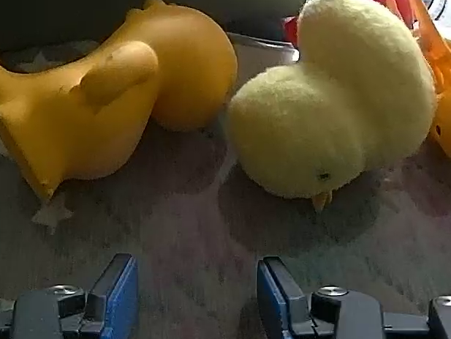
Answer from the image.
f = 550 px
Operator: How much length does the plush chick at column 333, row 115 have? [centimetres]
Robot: I'd guess 7.6 centimetres.
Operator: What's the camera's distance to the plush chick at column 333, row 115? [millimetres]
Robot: Somewhere near 174 millimetres.
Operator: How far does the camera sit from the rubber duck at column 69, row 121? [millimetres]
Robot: Around 166 millimetres.
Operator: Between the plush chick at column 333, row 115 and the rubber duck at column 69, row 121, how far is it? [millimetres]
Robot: My estimate is 84 millimetres.
